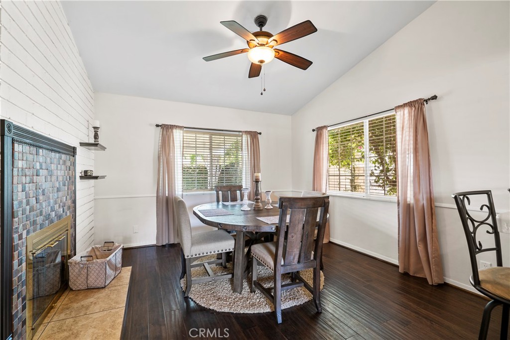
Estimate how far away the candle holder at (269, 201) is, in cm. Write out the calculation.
Edges: (268, 190), (268, 209)
True size ~ 23.7 cm
Apparent size = 209 - 190 = 19 px
Focal length ~ 230 px
Depth = focal length * true size / apparent size = 230 * 23.7 / 19 = 286.9 cm
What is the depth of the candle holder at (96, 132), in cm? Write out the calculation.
Edges: (95, 120), (97, 142)
True size ~ 32.0 cm
Apparent size = sqrt((97 - 95)**2 + (142 - 120)**2) = 22 px
Depth = focal length * true size / apparent size = 230 * 32.0 / 22 = 334.5 cm
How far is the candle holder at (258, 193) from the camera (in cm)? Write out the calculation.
Edges: (258, 180), (257, 210)
True size ~ 36.1 cm
Apparent size = sqrt((258 - 257)**2 + (210 - 180)**2) = 30 px
Depth = focal length * true size / apparent size = 230 * 36.1 / 30 = 276.8 cm
